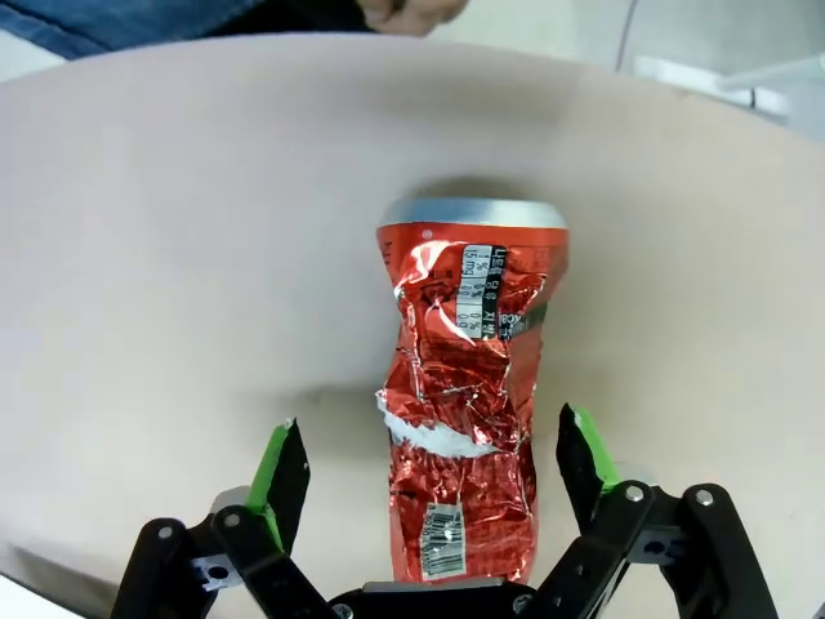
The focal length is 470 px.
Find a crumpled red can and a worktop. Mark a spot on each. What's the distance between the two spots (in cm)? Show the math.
Crumpled red can: at (464, 426), depth ≈ 11.8 cm
Worktop: at (156, 231), depth ≈ 15.3 cm
Gap in the image plane ≈ 12.2 cm
Depth gap = 15.3 - 11.8 = 3.5 cm
Distance = sqrt(gap in the image plane^2 + depth gap^2) = sqrt(12.2^2 + 3.5^2) = 12.7 cm
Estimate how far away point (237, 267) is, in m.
0.16
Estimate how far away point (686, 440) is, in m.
0.17
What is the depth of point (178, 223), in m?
0.15
